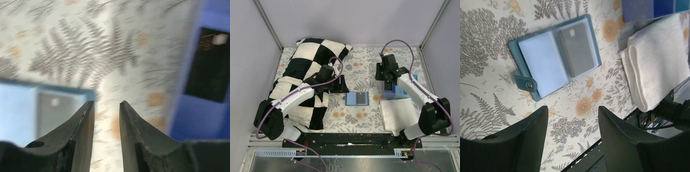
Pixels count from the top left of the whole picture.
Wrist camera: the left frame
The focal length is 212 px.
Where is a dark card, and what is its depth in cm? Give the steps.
Position in the image: (212, 64)
Edges: (204, 98), (223, 31)
Span in pixels = √((223 - 204)² + (98 - 31)²) = 70 px
Physical span ≈ 8.4 cm
Depth = focal length · physical span / span in pixels = 212 · 8.4 / 70 = 25.4 cm
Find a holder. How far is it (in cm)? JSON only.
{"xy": [40, 113], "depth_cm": 30.9}
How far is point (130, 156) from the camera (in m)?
0.083
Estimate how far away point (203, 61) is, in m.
0.255
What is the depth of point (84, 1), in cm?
27.6
